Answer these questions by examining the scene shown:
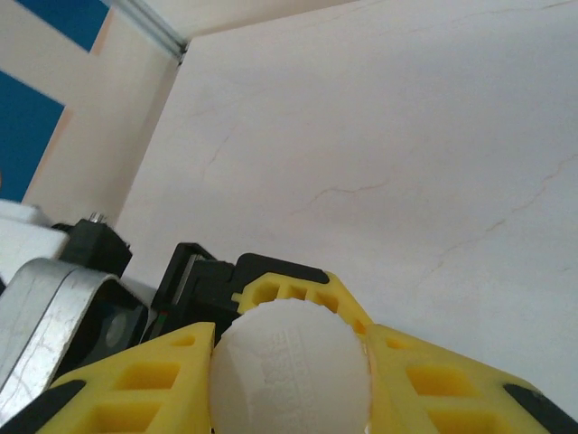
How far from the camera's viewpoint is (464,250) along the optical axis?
0.329 m

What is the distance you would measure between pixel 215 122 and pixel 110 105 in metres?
0.247

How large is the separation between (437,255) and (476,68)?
0.690ft

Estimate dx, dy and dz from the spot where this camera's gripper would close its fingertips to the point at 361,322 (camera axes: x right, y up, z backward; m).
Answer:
(0.027, -0.006, -0.040)

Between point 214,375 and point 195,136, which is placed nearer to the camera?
point 214,375

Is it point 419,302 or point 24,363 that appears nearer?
point 24,363

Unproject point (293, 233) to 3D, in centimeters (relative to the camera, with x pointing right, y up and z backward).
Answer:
(0.7, -2.0, -43.6)

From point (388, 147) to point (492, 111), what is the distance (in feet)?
0.354

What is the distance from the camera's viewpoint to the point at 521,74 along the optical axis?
35.3cm

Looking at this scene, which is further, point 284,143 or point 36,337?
point 284,143

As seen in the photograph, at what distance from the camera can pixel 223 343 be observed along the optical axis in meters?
0.080

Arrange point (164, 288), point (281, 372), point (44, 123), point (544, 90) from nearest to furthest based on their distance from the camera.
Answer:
1. point (281, 372)
2. point (164, 288)
3. point (544, 90)
4. point (44, 123)

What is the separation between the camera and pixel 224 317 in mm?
144

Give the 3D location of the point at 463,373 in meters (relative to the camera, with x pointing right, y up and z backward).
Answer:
(0.034, -0.030, -0.068)

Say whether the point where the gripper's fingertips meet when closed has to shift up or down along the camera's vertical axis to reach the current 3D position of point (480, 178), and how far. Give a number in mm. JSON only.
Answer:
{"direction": "up", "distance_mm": 71}

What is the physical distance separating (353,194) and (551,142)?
0.630 feet

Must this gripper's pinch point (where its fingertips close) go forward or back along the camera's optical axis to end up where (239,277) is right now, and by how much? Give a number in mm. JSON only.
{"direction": "forward", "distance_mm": 54}

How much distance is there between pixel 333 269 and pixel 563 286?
20.3cm

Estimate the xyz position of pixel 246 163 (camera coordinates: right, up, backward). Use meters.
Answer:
(-0.060, 0.079, -0.519)

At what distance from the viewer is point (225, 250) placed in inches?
19.08

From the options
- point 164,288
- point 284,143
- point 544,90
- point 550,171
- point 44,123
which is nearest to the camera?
point 164,288

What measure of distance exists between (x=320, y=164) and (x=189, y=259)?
308 mm

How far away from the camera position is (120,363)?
70 mm

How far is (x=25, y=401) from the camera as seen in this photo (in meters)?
0.076

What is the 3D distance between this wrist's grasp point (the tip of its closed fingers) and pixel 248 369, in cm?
2.0

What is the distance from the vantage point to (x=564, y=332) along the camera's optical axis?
0.274m

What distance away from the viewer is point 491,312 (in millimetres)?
303
